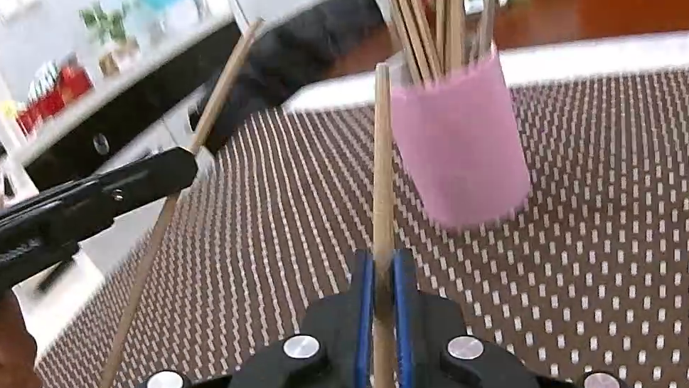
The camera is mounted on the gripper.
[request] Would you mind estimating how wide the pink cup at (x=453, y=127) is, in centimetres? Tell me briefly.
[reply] Somewhere near 7.9cm.
